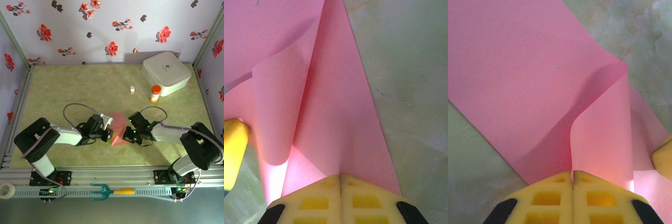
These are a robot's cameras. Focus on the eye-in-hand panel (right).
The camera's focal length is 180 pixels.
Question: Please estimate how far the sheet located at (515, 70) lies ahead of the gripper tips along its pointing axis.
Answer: 3.2 cm

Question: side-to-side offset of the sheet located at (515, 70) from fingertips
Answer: left by 3.3 cm

